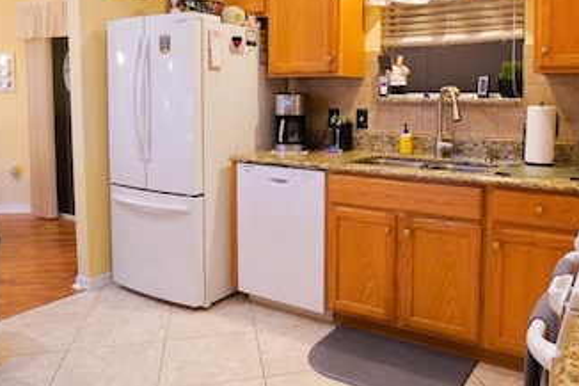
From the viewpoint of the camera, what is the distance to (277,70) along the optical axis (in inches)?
121

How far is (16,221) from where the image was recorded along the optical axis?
5.23 m

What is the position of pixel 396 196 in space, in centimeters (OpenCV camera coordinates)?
(53, 1, 237)

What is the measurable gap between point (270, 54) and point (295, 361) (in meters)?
1.77

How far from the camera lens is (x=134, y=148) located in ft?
10.1

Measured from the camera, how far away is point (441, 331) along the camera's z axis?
7.78ft

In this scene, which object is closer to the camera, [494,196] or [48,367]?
[494,196]

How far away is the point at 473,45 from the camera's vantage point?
2.68 metres

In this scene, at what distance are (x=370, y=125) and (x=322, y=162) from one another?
2.03ft

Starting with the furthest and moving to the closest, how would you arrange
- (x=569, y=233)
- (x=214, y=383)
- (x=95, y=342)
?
(x=95, y=342)
(x=214, y=383)
(x=569, y=233)

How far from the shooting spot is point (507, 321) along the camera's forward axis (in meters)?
2.18

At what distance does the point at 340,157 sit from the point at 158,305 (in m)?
1.38

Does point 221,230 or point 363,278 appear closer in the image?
point 363,278

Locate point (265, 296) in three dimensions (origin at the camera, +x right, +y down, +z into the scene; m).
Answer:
(-0.11, 0.57, 2.97)

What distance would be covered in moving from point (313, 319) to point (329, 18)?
1.71 meters

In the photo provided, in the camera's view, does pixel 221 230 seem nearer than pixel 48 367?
No

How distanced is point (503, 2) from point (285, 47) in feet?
4.33

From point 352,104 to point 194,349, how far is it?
5.44ft

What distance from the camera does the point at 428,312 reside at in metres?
2.39

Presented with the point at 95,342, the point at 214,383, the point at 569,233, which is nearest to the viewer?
the point at 569,233

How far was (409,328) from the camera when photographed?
249 cm

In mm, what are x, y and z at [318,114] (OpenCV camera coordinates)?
(209, -535, 3303)

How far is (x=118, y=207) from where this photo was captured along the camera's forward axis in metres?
3.29
